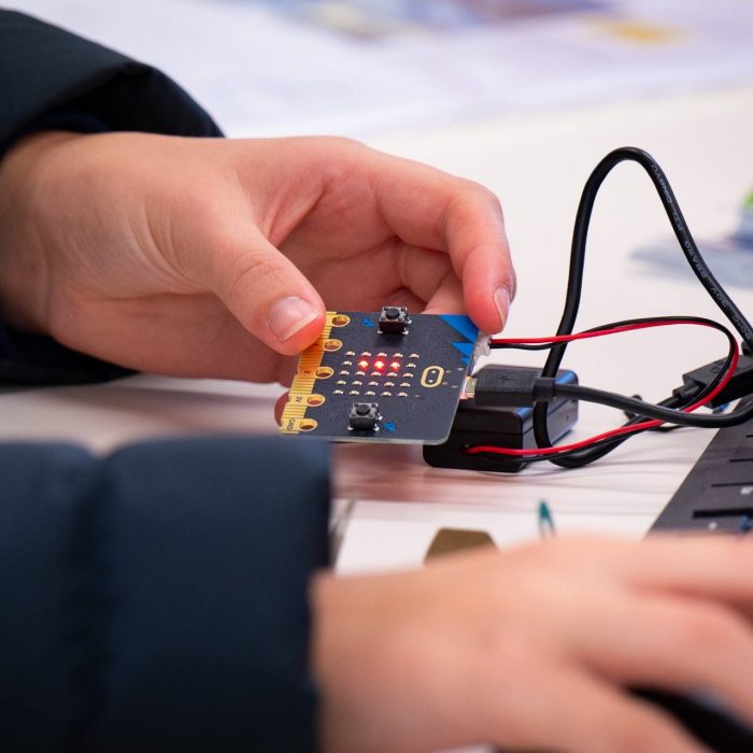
From the viewpoint of this photo, the black battery holder at pixel (500, 431) is 55.3 centimeters away.
The camera is separated from the red wire at pixel (619, 429) by 55.4 centimeters.
Checking point (91, 65) against point (1, 476), the one with less depth is point (1, 476).
Between point (200, 563) and point (137, 142), the more distant from the lens is point (137, 142).
